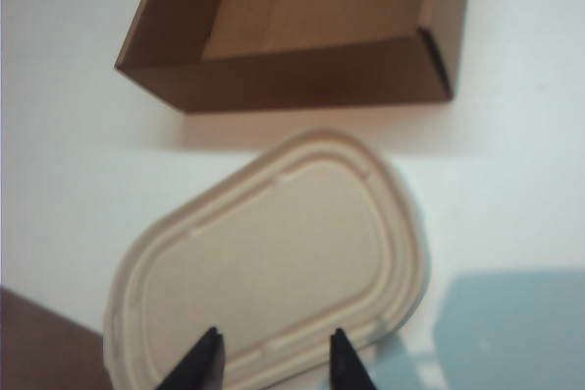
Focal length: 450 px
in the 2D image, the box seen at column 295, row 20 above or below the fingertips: above
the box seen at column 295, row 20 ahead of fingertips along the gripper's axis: 0.269 meters
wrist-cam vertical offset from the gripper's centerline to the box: up by 0.006 meters
